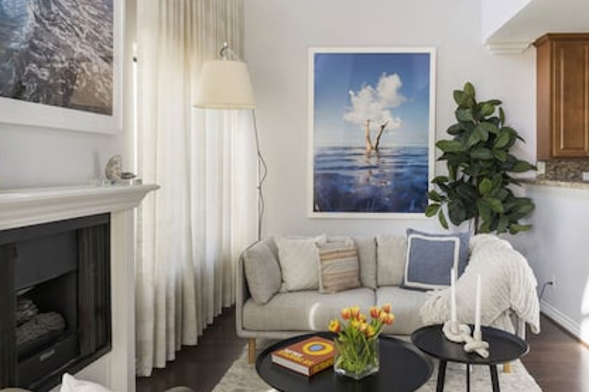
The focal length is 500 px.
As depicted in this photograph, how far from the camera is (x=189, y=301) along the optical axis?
371cm

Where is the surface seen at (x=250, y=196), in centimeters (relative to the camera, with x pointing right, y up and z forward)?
(-42, -1, 505)

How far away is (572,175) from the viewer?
15.2ft

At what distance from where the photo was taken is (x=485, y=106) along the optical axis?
4.49 m

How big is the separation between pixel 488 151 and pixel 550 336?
1667 mm

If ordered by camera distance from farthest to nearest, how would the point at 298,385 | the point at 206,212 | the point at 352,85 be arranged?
the point at 352,85
the point at 206,212
the point at 298,385

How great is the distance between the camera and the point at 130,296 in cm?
297

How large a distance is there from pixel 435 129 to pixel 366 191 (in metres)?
0.92

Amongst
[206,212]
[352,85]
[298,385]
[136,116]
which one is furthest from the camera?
[352,85]

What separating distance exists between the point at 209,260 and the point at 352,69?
7.49ft

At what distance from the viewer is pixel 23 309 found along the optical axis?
245cm

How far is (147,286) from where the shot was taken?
3248mm

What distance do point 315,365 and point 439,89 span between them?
136 inches

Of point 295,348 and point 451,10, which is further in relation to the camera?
point 451,10

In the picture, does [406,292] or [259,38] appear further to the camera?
[259,38]

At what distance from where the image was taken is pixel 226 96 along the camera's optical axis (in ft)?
12.0

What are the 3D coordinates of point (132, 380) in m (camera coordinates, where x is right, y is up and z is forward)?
(-0.93, -1.07, 2.99)

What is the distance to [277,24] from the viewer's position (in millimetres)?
4981

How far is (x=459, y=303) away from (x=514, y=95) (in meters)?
2.73

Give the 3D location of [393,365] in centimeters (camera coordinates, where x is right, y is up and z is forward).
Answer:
(46, -78, 224)

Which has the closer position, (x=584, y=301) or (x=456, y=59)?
(x=584, y=301)

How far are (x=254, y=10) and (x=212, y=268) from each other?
8.43 feet

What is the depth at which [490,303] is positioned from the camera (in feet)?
9.34
